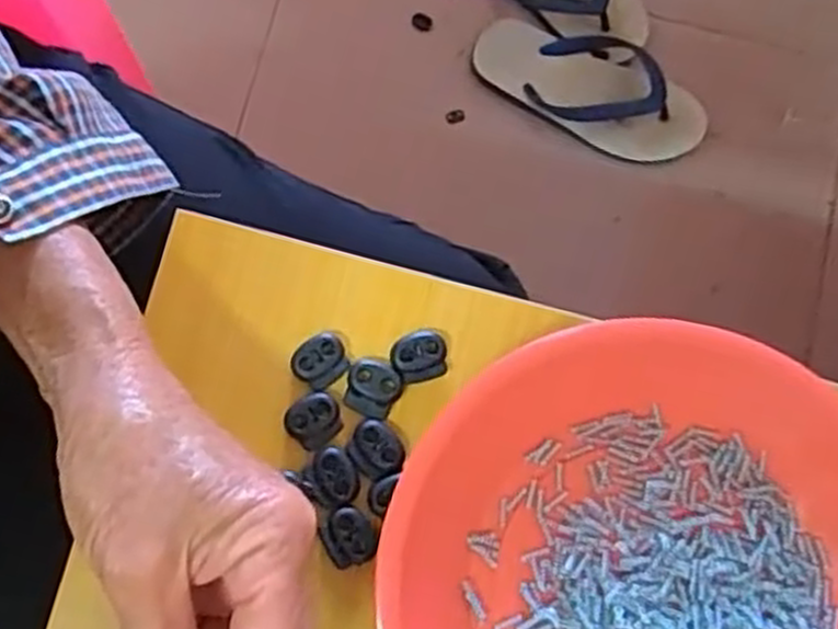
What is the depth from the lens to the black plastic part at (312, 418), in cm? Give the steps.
Opposite edges: (292, 439), (335, 399)
Actual size across the view ≈ 2.3 cm
Size in pixels = √((335 - 292)² + (439 - 399)²) = 59 px
Focal length ≈ 870 px
Depth = focal length · actual size / size in pixels = 870 · 2.3 / 59 = 33.9 cm
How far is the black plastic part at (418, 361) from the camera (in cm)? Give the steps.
Opposite edges: (389, 357), (447, 357)
Actual size across the view ≈ 2.3 cm
Size in pixels = 447 - 389 = 58 px
Depth = focal length · actual size / size in pixels = 870 · 2.3 / 58 = 34.5 cm
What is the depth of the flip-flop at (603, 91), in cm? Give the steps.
Opposite edges: (490, 24), (699, 145)
Actual size across the view ≈ 24.2 cm
Size in pixels = √((699 - 490)² + (145 - 24)²) = 241 px
Depth = focal length · actual size / size in pixels = 870 · 24.2 / 241 = 87.4 cm
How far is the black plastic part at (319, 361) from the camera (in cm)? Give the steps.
Opposite edges: (289, 363), (349, 362)
Actual size across the view ≈ 2.4 cm
Size in pixels = √((349 - 289)² + (363 - 362)²) = 60 px
Depth = focal length · actual size / size in pixels = 870 · 2.4 / 60 = 34.8 cm
